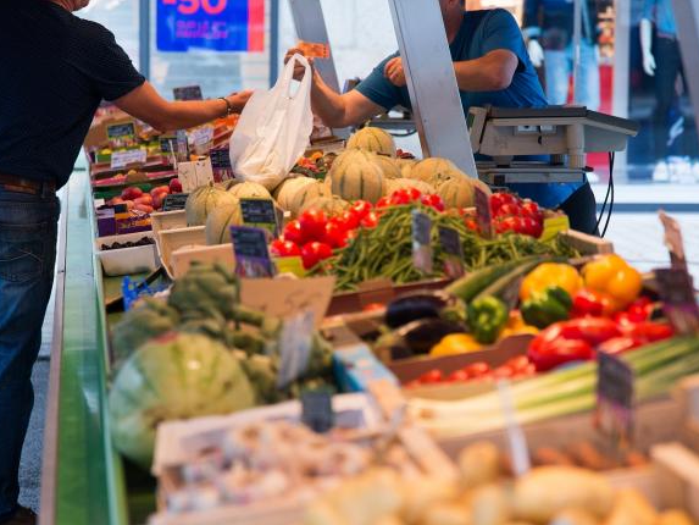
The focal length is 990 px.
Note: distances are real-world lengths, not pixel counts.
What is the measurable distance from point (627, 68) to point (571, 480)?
42.3 feet

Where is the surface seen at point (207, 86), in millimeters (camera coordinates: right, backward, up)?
(-1787, -12539, 2227)

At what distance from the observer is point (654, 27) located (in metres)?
13.0

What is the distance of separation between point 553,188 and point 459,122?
1.05 meters

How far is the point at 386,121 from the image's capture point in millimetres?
6331

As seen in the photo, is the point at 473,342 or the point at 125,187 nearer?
the point at 473,342

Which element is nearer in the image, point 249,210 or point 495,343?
point 495,343

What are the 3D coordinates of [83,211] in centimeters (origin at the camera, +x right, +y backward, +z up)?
(-158, -589, 30)

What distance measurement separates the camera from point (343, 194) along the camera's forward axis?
11.0 feet

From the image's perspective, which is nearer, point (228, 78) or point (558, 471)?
point (558, 471)

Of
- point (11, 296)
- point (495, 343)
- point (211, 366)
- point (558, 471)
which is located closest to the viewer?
point (558, 471)

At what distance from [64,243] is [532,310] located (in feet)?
10.6

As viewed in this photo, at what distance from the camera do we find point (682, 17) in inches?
77.9

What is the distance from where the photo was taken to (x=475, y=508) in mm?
1128

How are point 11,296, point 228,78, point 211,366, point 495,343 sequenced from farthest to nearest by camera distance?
point 228,78
point 11,296
point 495,343
point 211,366

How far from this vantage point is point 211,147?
5.37 metres

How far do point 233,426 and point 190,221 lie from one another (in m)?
1.97

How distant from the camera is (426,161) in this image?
12.0 feet

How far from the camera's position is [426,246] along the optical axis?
2.44 m

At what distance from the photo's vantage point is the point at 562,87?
1307 cm

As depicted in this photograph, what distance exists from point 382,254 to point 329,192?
0.83 m

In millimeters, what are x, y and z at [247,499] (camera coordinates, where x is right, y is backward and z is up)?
(-130, -1258, -302)

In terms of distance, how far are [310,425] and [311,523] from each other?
342 mm
